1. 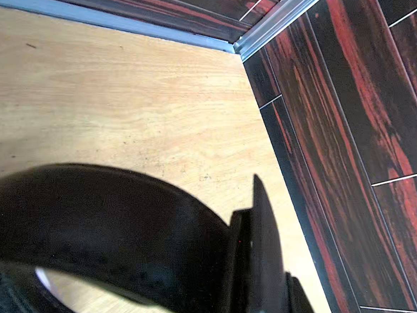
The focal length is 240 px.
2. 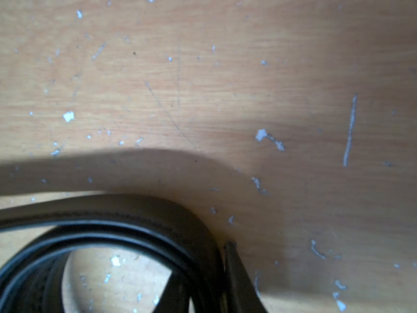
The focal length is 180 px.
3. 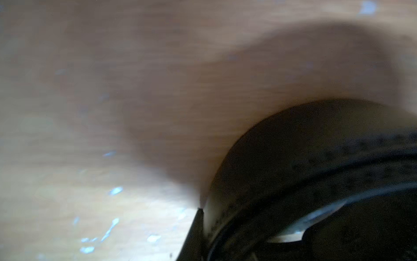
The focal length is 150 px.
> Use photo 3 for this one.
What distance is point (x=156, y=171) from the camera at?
Point (x=156, y=171) sits about 7.9 centimetres away.
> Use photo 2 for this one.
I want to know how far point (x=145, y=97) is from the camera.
Roughly 9.9 centimetres.
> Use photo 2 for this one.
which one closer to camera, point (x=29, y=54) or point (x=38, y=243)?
Point (x=38, y=243) is closest.
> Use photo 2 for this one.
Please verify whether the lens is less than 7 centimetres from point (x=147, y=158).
Nope
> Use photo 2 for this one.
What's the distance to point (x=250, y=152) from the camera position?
It's roughly 9.5 centimetres from the lens.
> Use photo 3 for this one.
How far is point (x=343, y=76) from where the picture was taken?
Depth: 6.1 centimetres.
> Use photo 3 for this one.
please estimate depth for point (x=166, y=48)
That's 5.1 centimetres.
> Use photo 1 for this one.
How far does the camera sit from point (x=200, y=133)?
That's 39.7 centimetres.
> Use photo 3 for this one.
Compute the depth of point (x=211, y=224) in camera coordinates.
Roughly 6.5 centimetres.
